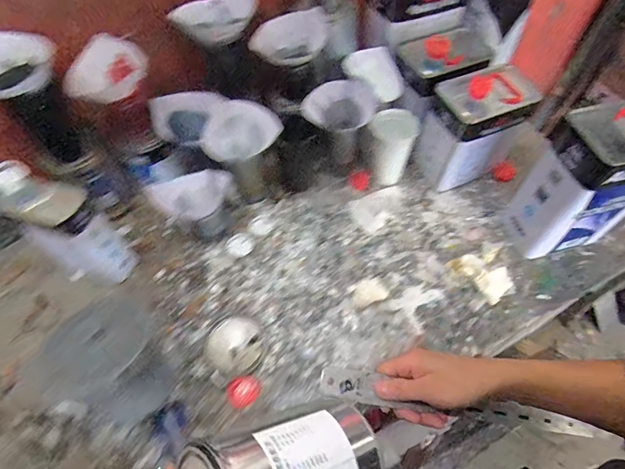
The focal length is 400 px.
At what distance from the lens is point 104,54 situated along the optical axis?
647 millimetres

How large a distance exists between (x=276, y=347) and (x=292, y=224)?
9.17 inches

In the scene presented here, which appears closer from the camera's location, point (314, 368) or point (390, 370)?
point (390, 370)

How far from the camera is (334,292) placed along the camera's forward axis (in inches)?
26.83

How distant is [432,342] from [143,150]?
57.8cm

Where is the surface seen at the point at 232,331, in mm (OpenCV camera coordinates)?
(-124, 151, 630)

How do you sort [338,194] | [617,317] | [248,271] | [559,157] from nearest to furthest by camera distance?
[559,157] → [248,271] → [338,194] → [617,317]

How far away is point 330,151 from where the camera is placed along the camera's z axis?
2.544 feet

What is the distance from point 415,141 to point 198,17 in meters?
0.44

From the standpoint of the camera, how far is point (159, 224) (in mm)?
763

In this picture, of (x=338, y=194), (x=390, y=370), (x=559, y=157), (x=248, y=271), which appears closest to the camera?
(x=390, y=370)

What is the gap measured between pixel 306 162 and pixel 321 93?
0.14 meters

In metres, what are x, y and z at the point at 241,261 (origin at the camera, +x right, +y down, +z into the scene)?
(-0.127, 0.049, 0.727)

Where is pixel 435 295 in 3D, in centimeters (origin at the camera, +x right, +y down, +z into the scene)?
(21.3, 10.5, 67.9)

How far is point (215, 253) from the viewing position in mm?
730

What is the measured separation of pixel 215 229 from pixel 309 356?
28.0cm

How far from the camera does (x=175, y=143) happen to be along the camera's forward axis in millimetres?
688

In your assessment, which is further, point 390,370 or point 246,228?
point 246,228

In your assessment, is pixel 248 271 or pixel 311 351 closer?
pixel 311 351

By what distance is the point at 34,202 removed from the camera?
1.913 feet

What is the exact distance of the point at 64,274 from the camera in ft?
2.38

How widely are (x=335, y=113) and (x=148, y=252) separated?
42.8 centimetres

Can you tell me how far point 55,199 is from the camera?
59.3 centimetres
